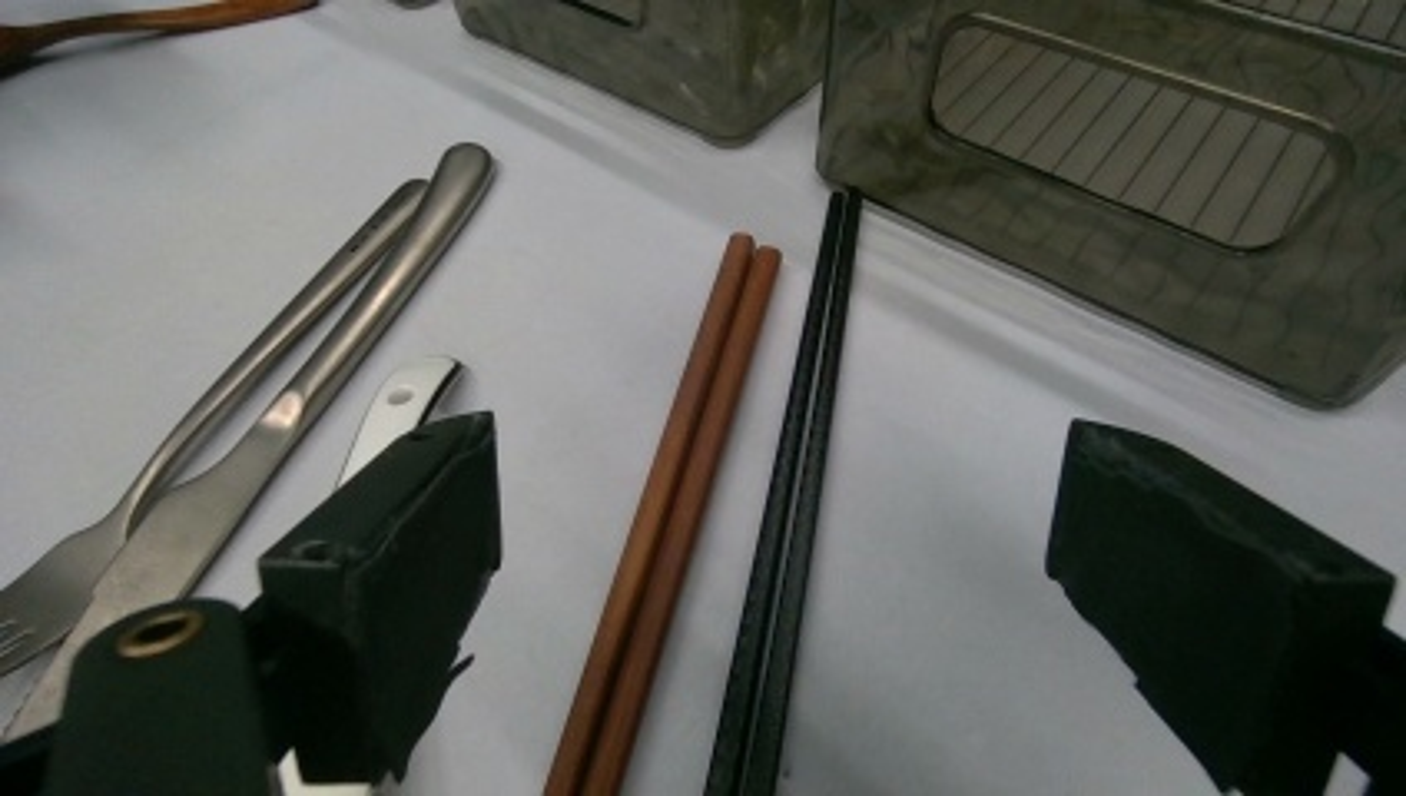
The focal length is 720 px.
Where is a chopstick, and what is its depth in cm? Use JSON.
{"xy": [734, 310], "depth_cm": 19.4}
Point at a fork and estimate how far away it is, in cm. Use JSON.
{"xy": [44, 598], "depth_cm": 15.7}
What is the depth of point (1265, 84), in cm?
13.3
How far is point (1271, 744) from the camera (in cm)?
6.4
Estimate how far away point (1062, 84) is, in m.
0.24
